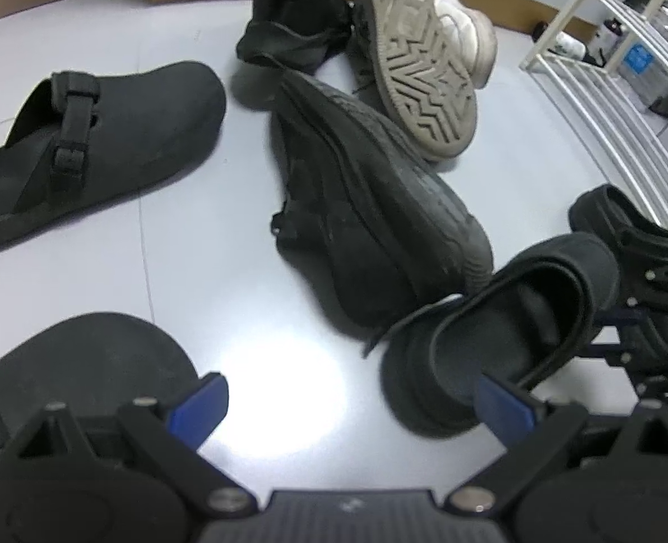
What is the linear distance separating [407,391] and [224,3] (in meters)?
0.59

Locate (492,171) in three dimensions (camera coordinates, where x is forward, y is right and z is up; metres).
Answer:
(0.471, 0.192, 0.123)

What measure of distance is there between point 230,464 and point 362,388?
0.381 feet

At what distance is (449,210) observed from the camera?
0.29m

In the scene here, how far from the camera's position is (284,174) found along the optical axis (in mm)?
390

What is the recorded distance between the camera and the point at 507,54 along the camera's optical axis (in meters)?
0.66

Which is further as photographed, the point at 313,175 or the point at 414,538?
the point at 313,175

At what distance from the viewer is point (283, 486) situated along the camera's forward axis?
26.3 cm

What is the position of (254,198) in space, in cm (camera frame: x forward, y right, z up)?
(37.0, -7.2, 6.6)

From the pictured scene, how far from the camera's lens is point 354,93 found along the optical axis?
0.47m

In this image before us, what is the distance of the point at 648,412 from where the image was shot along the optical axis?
0.07m

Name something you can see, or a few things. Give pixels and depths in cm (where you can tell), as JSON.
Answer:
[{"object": "white sneaker", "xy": [417, 57], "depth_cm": 40.9}, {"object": "black sneaker", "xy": [377, 208], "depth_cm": 27.6}, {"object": "white wire rack", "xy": [666, 50]}, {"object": "black buckle clog", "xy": [75, 366], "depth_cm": 21.1}]

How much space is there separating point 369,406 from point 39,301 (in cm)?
28.1

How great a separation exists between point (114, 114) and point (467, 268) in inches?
11.70

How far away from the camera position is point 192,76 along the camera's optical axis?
1.131ft

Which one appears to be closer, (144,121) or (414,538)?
(414,538)

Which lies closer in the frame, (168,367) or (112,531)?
(112,531)

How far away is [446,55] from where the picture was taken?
420 mm
